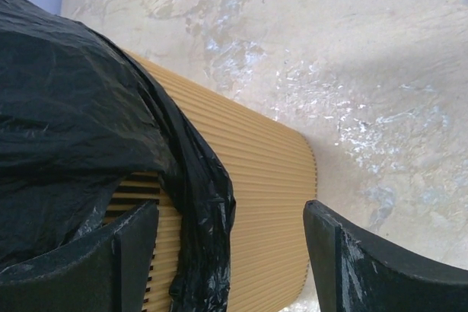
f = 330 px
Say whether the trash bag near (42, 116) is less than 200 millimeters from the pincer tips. yes
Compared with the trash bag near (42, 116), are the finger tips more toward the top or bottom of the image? bottom
